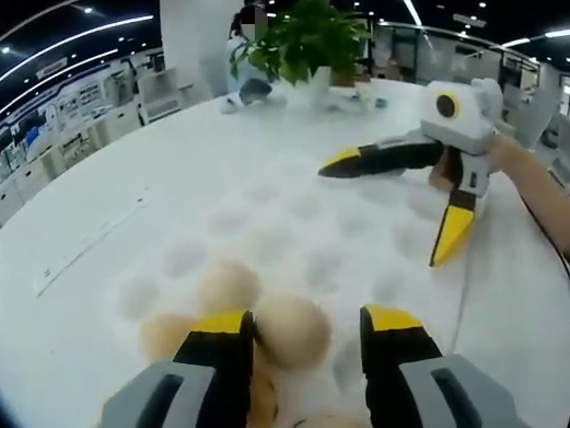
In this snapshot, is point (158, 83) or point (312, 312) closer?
point (312, 312)

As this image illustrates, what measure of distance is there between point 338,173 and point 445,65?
6189 mm

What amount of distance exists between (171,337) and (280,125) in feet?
1.61

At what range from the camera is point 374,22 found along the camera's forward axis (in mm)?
3840

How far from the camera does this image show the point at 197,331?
82 millimetres

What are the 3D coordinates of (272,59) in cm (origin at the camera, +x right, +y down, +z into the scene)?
(-4.0, -42.0, 53.2)

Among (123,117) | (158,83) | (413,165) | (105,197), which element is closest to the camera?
(413,165)

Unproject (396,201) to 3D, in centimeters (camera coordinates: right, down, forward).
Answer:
(10.8, -1.1, 20.6)

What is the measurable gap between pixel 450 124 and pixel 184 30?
3444 millimetres

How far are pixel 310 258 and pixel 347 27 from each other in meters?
0.60

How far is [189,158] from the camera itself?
41.3 centimetres

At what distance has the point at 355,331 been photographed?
118 mm

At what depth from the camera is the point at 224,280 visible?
0.14m

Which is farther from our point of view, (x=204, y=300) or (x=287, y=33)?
(x=287, y=33)

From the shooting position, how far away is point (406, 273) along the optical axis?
14.5cm

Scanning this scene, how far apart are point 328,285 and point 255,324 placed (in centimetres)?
5.7

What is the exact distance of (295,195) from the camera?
0.760 feet

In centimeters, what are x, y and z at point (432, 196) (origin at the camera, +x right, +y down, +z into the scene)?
(15.3, -1.7, 20.6)

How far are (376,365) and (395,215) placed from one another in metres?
0.16

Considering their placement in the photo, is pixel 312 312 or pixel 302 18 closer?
pixel 312 312

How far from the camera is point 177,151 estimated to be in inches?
17.90

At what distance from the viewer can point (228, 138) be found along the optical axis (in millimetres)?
477

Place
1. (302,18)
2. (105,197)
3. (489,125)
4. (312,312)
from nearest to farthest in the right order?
(312,312)
(489,125)
(105,197)
(302,18)
